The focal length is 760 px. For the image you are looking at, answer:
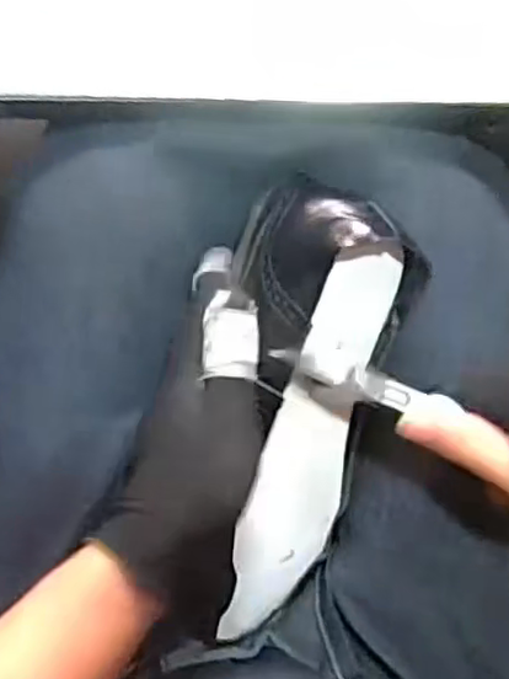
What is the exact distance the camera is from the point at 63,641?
1.065 ft

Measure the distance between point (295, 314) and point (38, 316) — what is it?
0.15 m

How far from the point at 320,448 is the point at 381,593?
8.5 cm

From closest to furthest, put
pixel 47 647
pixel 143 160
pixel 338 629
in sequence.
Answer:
pixel 47 647 → pixel 143 160 → pixel 338 629

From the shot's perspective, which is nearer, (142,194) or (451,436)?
(451,436)

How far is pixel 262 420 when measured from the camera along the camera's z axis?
0.36 metres

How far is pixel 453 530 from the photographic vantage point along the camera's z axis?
1.329ft

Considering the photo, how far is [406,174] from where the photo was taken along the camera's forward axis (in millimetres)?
386

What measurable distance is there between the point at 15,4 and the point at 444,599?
379mm

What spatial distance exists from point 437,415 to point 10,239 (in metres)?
0.24

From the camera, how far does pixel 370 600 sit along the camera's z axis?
0.42 meters

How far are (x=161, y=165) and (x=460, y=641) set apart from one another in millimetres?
296

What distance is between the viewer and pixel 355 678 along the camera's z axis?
1.383 ft

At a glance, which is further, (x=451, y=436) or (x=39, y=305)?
(x=39, y=305)

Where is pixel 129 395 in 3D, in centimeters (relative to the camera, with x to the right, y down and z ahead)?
(-6.7, 2.9, 40.2)

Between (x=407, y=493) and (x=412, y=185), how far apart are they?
0.531 feet

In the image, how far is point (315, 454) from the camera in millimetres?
413

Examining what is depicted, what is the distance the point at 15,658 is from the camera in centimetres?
31.8

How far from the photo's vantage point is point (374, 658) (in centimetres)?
42.3

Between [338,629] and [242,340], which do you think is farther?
[338,629]

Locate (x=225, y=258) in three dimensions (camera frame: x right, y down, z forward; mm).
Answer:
(-16, -45, 416)

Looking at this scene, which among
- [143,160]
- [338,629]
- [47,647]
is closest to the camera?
[47,647]

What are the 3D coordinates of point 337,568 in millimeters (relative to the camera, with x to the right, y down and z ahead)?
(46, 127, 436)
